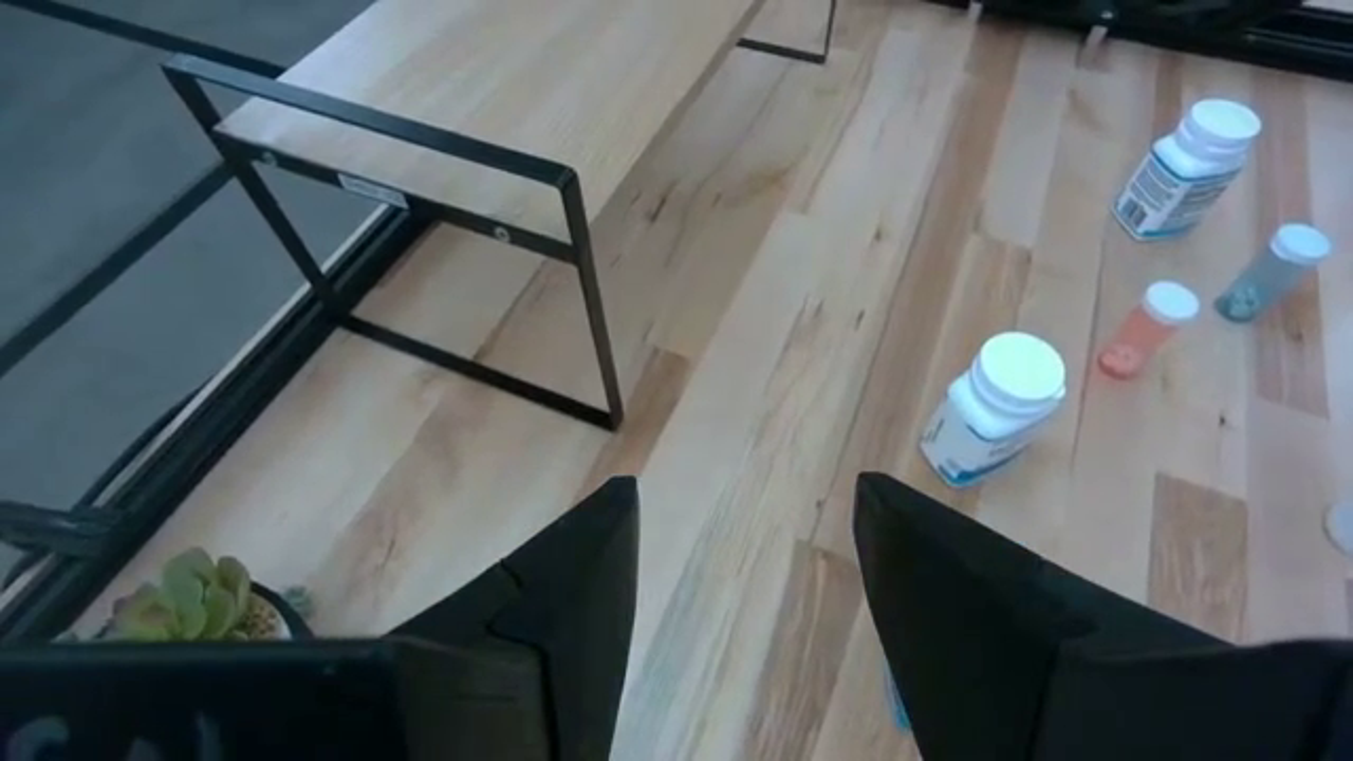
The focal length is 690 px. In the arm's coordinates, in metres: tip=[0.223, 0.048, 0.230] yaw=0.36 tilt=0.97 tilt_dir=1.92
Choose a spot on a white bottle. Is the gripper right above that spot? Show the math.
White bottle: at (1007, 392)
Where the gripper would land: (701, 742)
Offset right in the image: about 0.139 m
Offset up in the image: about 0.130 m
Image right, in the arm's axes = (cos(yaw), sin(yaw)) = (cos(0.36), sin(0.36)) = (0.936, 0.352)
Image up, in the arm's axes = (-sin(yaw), cos(yaw)) = (-0.352, 0.936)
Move = offset right * image right + offset up * image up = 0.139 * (0.936, 0.352) + 0.130 * (-0.352, 0.936) = (0.084, 0.171) m
New position = tip + move = (0.223, 0.048) + (0.084, 0.171) = (0.307, 0.219) m
Length of the move = sqrt(0.084^2 + 0.171^2) = 0.191 m
Lined up (within 0.02 m)? 0.191 >= 0.02, so no
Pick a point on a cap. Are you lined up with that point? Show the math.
Cap: at (1168, 303)
Where the gripper would land: (701, 742)
Offset right in the image: about 0.252 m
Offset up in the image: about 0.201 m
Image right, in the arm's axes = (cos(yaw), sin(yaw)) = (cos(0.36), sin(0.36)) = (0.936, 0.352)
Image up, in the arm's axes = (-sin(yaw), cos(yaw)) = (-0.352, 0.936)
Move = offset right * image right + offset up * image up = 0.252 * (0.936, 0.352) + 0.201 * (-0.352, 0.936) = (0.165, 0.277) m
New position = tip + move = (0.223, 0.048) + (0.165, 0.277) = (0.388, 0.325) m
Length of the move = sqrt(0.165^2 + 0.277^2) = 0.322 m
Lined up (within 0.02 m)? 0.322 >= 0.02, so no
